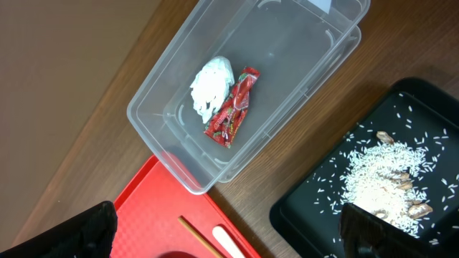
Along the approach direction, how far is the black tray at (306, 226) past the fingertips in centimeters?
Answer:
18.9 cm
With respect to the gripper, is the chopstick located on the left or on the right?
Answer:
Left
The black tray, left or right of the fingertips, and how much in centimeters?
Answer:
Right: 12.0 cm
How far must I push the gripper forward so the fingertips line up with the chopstick in centimeters?
Answer:
21.7 cm
